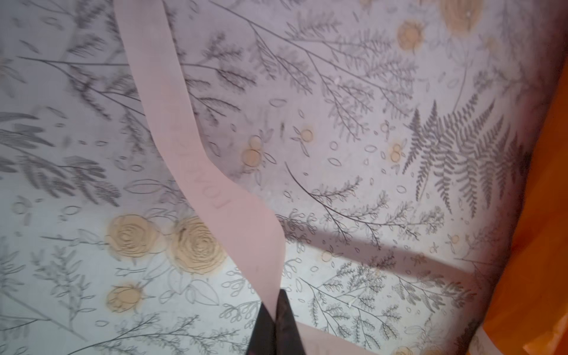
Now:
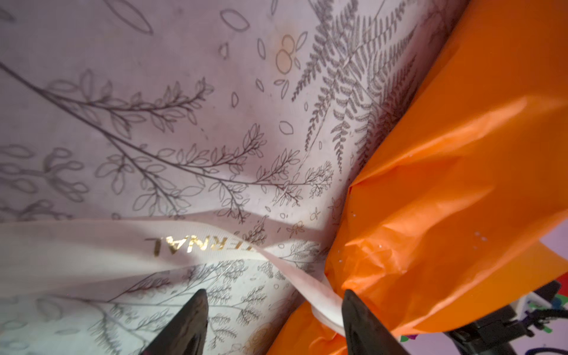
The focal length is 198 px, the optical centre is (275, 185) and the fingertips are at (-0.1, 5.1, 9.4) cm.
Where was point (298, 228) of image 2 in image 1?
[421, 259]
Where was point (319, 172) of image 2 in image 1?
[431, 214]
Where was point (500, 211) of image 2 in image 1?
out of view
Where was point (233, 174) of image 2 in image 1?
[373, 219]
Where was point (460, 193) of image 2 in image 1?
out of view
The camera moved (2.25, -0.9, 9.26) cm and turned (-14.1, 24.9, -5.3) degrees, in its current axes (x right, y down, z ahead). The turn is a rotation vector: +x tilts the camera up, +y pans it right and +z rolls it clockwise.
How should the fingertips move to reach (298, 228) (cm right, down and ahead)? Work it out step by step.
Match in image 1: (421, 259)
Lens distortion: small, but non-square pixels can throw off triangulation
Depth by eye: about 14.0 cm
Right of the camera: about 1.6 cm
Down from the camera: about 2.8 cm
From the fingertips = (right, down, depth) - fingertips = (1.6, 2.8, 14.0) - (-0.1, 5.1, 9.4) = (1.7, -2.3, 4.6) cm
Between the fingers? no
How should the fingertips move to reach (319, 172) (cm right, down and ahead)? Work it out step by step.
Match in image 1: (431, 214)
Lens distortion: small
Corrected for the turn = (431, 214) rotated by (14.1, -24.9, 5.3) degrees = (320, 171)
Parallax in x = 320 - 319 = 1 px, too small to triangulate
Depth by eye: about 13.0 cm
Right of the camera = (x - centre x) * depth / focal length = (319 - 275) * 13.0 / 198 = 2.9 cm
Down from the camera = (y - centre y) * depth / focal length = (172 - 185) * 13.0 / 198 = -0.9 cm
From the fingertips = (right, down, depth) - fingertips = (2.9, -0.9, 13.0) - (-0.1, 5.1, 9.4) = (3.0, -6.0, 3.6) cm
Between the fingers? no
